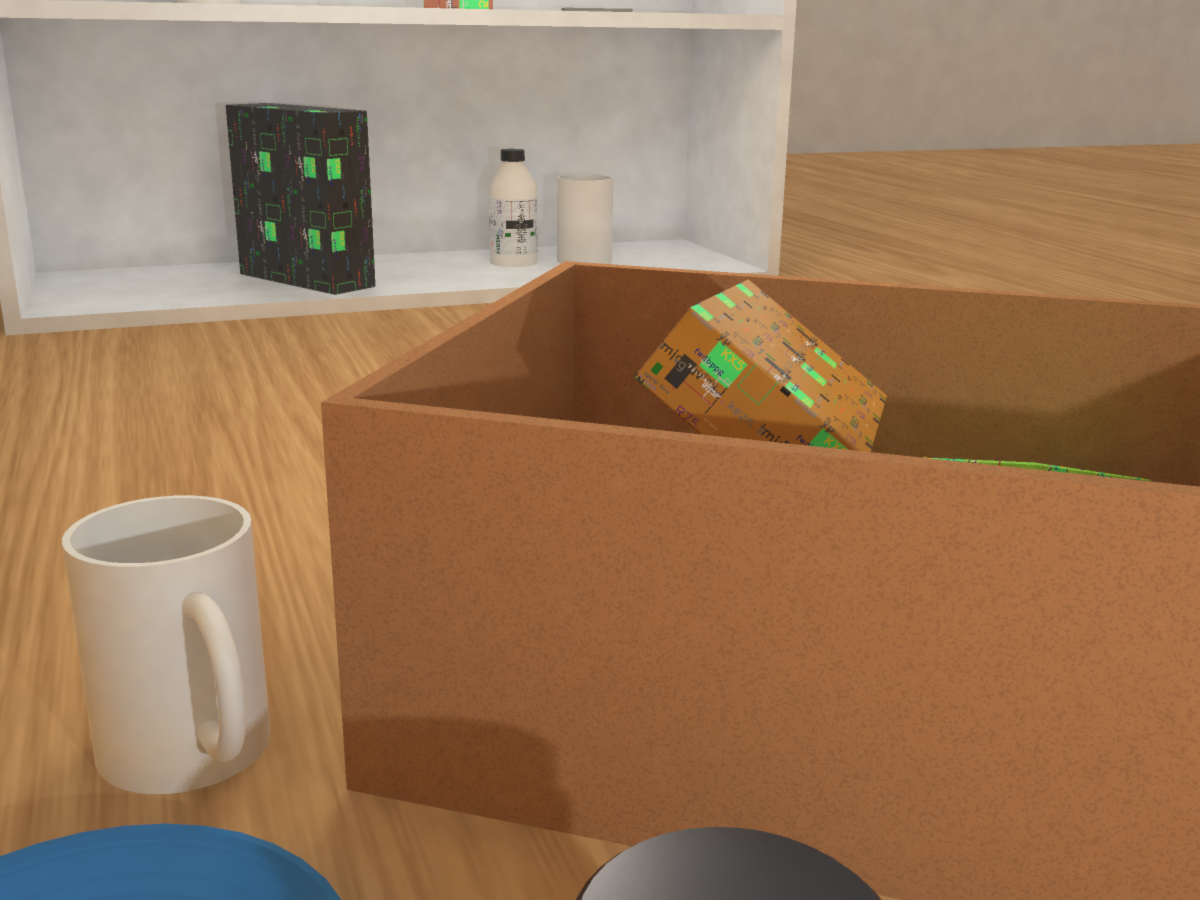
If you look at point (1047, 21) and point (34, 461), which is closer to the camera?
point (34, 461)

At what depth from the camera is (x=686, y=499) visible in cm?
41.2

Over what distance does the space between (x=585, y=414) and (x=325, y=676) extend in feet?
0.773

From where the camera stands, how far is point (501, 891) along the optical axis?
0.441 m

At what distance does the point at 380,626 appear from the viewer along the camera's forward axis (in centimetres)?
46.6

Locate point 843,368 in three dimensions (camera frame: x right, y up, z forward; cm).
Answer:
(12.2, 4.1, 59.3)

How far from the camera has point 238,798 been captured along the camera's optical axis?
1.610 ft

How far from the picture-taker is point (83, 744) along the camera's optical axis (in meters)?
0.526

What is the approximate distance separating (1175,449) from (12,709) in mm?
603

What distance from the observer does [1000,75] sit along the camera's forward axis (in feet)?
10.612

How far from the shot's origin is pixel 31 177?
4.550ft

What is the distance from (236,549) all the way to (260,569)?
0.724 feet

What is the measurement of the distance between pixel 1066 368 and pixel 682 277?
0.217 metres

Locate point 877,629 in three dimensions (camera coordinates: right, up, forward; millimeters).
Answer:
(95, -62, 408)

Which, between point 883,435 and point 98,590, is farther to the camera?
point 883,435

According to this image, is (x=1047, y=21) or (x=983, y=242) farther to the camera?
(x=1047, y=21)

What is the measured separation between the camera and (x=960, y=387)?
2.175ft

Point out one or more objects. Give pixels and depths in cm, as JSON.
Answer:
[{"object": "box", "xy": [761, 376], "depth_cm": 47.7}]
